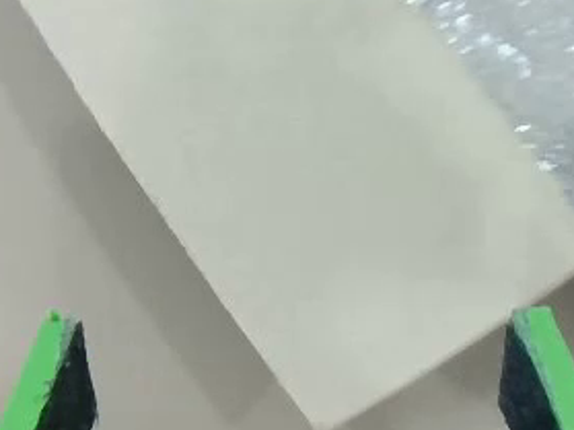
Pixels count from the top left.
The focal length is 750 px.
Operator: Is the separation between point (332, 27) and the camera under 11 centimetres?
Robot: No
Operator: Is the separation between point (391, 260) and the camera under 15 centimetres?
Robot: No
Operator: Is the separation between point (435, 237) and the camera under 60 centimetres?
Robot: Yes
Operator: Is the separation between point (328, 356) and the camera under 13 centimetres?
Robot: No
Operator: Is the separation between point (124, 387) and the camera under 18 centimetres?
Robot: No
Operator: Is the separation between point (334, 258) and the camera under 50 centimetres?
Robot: Yes
